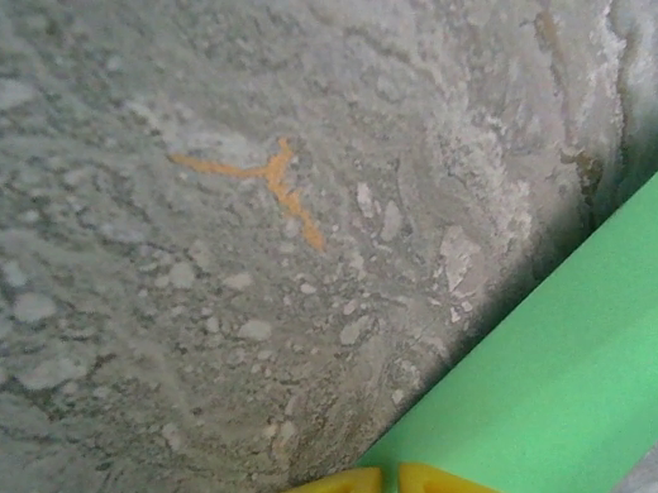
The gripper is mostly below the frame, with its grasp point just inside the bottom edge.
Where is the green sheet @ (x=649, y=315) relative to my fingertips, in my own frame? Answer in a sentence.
It needs 6.8 cm to the right, 1.5 cm up and 4.5 cm forward.
